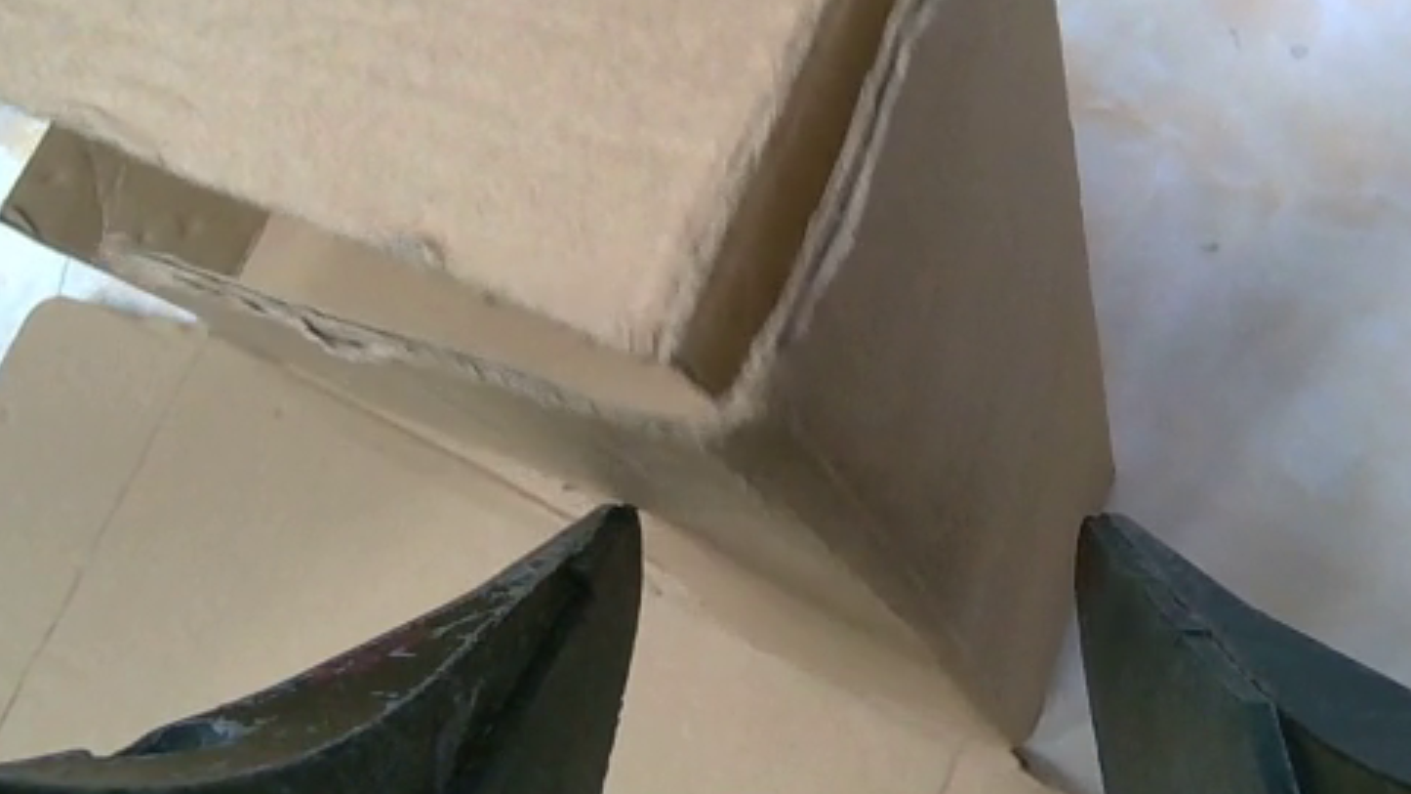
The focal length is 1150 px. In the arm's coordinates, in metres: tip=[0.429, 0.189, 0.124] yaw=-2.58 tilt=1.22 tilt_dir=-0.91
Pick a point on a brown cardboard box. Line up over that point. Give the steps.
Brown cardboard box: at (560, 57)
Going straight down, the gripper lands at: (846, 551)
Offset right in the picture ≈ -0.002 m
Offset up in the picture ≈ 0.023 m
Picture right, in the arm's axes = (cos(yaw), sin(yaw)) = (cos(-2.58), sin(-2.58)) = (-0.846, -0.533)
Picture up, in the arm's axes = (-sin(yaw), cos(yaw)) = (0.533, -0.846)
Move = offset right * picture right + offset up * picture up = -0.002 * (-0.846, -0.533) + 0.023 * (0.533, -0.846) = (0.014, -0.018) m
Goal = tip + move = (0.429, 0.189) + (0.014, -0.018) = (0.443, 0.171) m
Length of the move = sqrt(0.014^2 + (-0.018)^2) = 0.023 m
Lined up before moving (within 0.02 m)? 0.023 >= 0.02, so no
